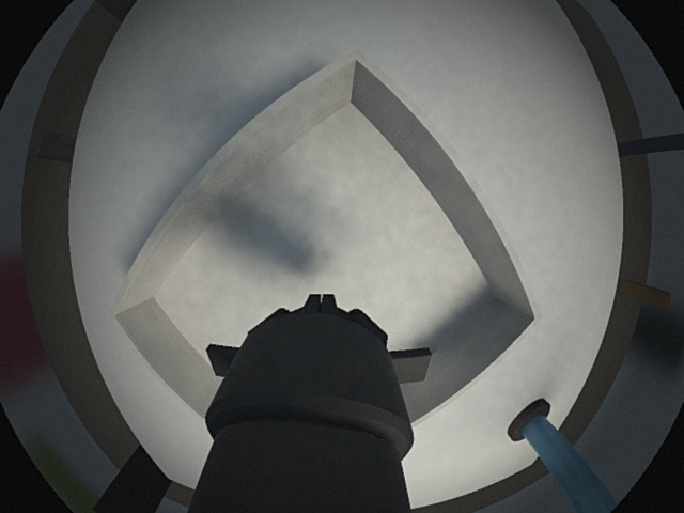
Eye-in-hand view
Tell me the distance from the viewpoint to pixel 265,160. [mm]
Roughly 163 mm from the viewpoint.
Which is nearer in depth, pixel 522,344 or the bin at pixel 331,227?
The bin at pixel 331,227 is closest.
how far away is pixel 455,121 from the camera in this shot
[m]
I'd say 0.17 m.
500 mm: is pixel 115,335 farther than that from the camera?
nope
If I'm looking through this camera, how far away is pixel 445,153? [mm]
Depth: 119 mm.
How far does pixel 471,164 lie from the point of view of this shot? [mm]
Depth: 180 mm.
